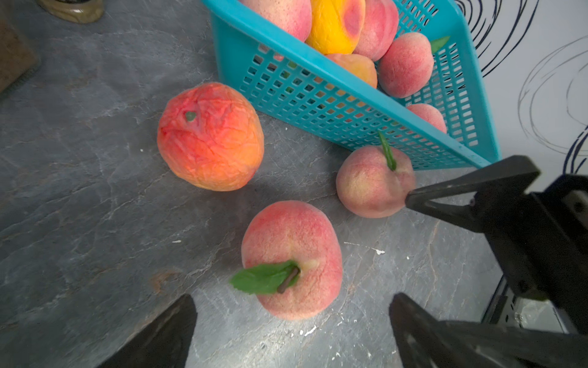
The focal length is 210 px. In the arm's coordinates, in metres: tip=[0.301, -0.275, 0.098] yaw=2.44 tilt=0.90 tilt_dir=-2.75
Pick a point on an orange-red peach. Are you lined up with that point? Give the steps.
Orange-red peach: pixel (291, 231)
Where the gripper would land if lowered vertically: (261, 291)
Offset right in the image ~ 0.014 m
Offset up in the image ~ 0.033 m
Image right, in the arm's axes = (cos(yaw), sin(yaw)) = (cos(2.44), sin(2.44)) = (-0.764, 0.645)
Image up, in the arm's axes = (-sin(yaw), cos(yaw)) = (-0.645, -0.764)
Move = offset right * image right + offset up * image up = 0.014 * (-0.764, 0.645) + 0.033 * (-0.645, -0.764) = (-0.032, -0.016) m
New position = tip + move = (0.301, -0.275) + (-0.032, -0.016) = (0.269, -0.291) m
Length of the move = sqrt((-0.032)**2 + (-0.016)**2) = 0.036 m
Lined up (within 0.02 m)? 0.036 >= 0.02, so no
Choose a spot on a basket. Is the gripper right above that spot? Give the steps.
Basket: pixel (292, 83)
Where the gripper would land if lowered vertically: (261, 291)
Offset right in the image ~ 0.013 m
Offset up in the image ~ 0.137 m
Image right, in the arm's axes = (cos(yaw), sin(yaw)) = (cos(2.44), sin(2.44)) = (-0.764, 0.645)
Image up, in the arm's axes = (-sin(yaw), cos(yaw)) = (-0.645, -0.764)
Move = offset right * image right + offset up * image up = 0.013 * (-0.764, 0.645) + 0.137 * (-0.645, -0.764) = (-0.098, -0.096) m
New position = tip + move = (0.301, -0.275) + (-0.098, -0.096) = (0.203, -0.371) m
Length of the move = sqrt((-0.098)**2 + (-0.096)**2) = 0.137 m
Lined up (within 0.02 m)? 0.137 >= 0.02, so no
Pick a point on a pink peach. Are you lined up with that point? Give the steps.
Pink peach: pixel (405, 68)
Where the gripper would land if lowered vertically: (261, 291)
Offset right in the image ~ 0.201 m
Offset up in the image ~ 0.253 m
Image right, in the arm's axes = (cos(yaw), sin(yaw)) = (cos(2.44), sin(2.44)) = (-0.764, 0.645)
Image up, in the arm's axes = (-sin(yaw), cos(yaw)) = (-0.645, -0.764)
Move = offset right * image right + offset up * image up = 0.201 * (-0.764, 0.645) + 0.253 * (-0.645, -0.764) = (-0.317, -0.064) m
New position = tip + move = (0.301, -0.275) + (-0.317, -0.064) = (-0.016, -0.339) m
Length of the move = sqrt((-0.317)**2 + (-0.064)**2) = 0.323 m
Lined up (within 0.02 m)? 0.323 >= 0.02, so no
